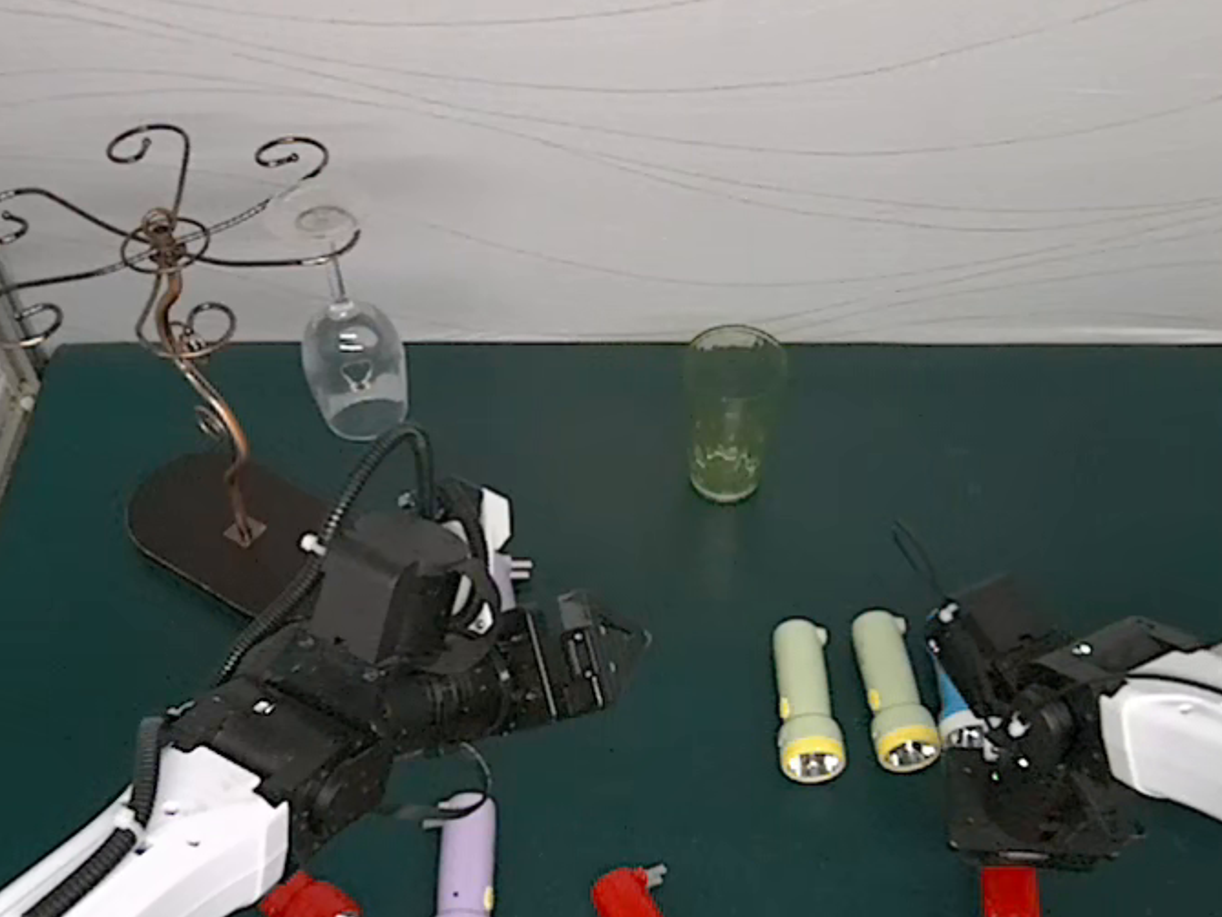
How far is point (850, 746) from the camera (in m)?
0.962
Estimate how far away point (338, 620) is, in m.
0.625
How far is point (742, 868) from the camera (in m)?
0.911
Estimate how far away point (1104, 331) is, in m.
1.224
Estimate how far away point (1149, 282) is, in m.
1.213
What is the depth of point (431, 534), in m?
0.665
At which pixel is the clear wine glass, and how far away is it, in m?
(358, 353), 0.915 m
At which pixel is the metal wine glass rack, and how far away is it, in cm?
(163, 247), 85.9 cm
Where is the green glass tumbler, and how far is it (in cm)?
(735, 375), 107.0 cm
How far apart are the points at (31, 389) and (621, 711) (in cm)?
77.5
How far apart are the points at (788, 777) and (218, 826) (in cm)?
50.2
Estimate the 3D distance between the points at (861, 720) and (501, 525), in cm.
36.5
